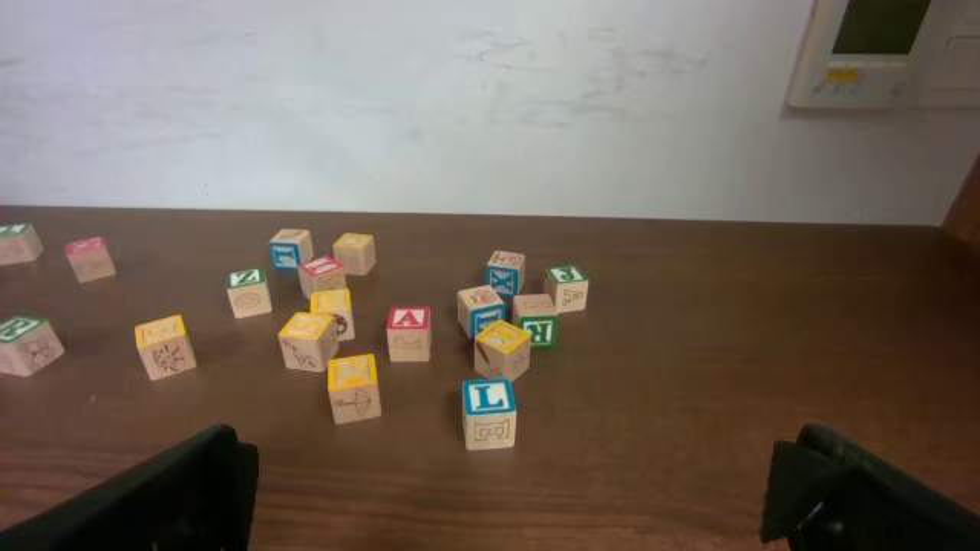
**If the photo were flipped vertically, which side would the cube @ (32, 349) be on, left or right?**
left

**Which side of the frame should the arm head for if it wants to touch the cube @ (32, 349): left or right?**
left

